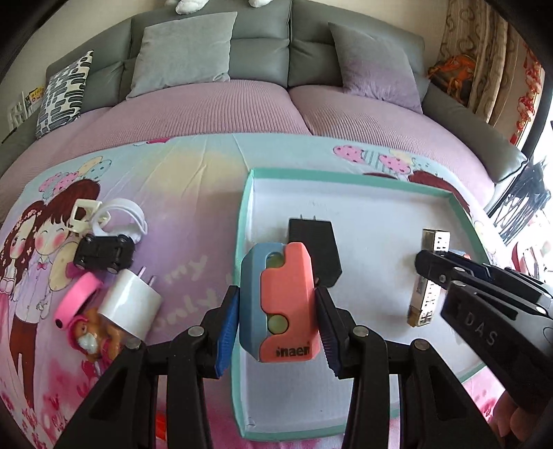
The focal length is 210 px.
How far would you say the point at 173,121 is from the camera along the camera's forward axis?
1.225 feet

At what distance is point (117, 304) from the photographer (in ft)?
0.369

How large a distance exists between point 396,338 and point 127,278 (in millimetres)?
220

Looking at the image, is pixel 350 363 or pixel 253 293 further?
pixel 253 293

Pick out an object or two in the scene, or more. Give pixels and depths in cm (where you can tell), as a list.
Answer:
- white charger (129, 303): 12.1 cm
- small figurine (93, 332)
- black toy car (103, 254): 13.9 cm
- pink-and-blue plastic toy (282, 303): 10.5 cm
- cream clip (83, 214)
- white ring (122, 215)

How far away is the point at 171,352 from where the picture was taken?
2.47 inches

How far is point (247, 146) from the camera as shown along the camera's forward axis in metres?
0.294

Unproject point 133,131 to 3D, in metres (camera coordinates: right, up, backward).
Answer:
(-0.316, 0.237, -0.353)

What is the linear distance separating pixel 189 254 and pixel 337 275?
0.130 m

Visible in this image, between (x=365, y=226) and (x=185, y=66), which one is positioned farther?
(x=185, y=66)

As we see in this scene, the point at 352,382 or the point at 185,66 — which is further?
the point at 185,66

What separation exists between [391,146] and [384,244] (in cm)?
32.6

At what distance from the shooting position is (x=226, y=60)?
565 mm

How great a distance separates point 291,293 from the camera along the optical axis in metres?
0.108

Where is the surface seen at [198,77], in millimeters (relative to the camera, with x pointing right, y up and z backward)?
(-271, 562, -550)

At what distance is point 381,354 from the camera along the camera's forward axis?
61 millimetres

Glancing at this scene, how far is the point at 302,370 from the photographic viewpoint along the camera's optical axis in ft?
0.428

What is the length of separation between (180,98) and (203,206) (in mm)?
467
